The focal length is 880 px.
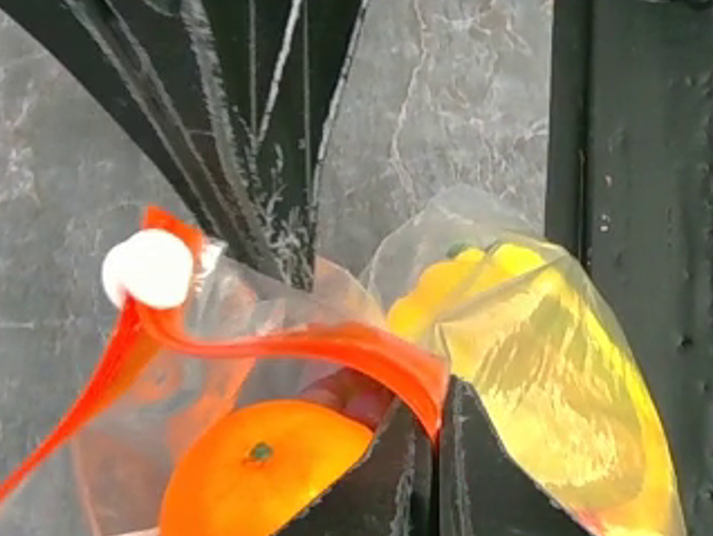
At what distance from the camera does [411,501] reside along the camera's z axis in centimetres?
9.8

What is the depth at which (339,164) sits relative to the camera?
422 mm

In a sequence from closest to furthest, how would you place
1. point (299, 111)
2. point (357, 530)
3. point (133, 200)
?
1. point (357, 530)
2. point (299, 111)
3. point (133, 200)

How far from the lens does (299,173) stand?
0.20 m

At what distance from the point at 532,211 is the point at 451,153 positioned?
0.05 m

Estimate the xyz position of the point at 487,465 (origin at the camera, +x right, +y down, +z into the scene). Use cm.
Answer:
(1.6, 2.4, 10.6)

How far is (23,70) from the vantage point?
0.45 m

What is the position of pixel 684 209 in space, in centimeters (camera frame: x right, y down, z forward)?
(15.6, -2.8, 40.5)

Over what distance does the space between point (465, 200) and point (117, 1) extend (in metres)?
0.27

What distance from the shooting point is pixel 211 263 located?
0.19 m

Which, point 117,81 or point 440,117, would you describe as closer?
point 117,81

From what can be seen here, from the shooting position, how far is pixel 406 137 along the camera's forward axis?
0.42 meters

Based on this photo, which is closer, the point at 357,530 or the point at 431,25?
the point at 357,530

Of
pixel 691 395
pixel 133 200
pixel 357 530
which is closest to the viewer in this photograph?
pixel 357 530

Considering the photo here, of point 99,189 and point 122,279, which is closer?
point 122,279

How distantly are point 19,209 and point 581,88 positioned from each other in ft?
0.90

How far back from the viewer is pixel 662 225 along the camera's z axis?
40.4cm

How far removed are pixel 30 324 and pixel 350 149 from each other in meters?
0.16

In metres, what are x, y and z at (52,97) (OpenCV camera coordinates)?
(-0.144, -0.081, 0.439)

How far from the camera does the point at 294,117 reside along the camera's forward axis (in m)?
0.20

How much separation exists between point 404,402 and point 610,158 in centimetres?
31.3

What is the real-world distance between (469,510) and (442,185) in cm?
33.2

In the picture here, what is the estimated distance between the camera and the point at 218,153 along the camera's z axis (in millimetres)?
181
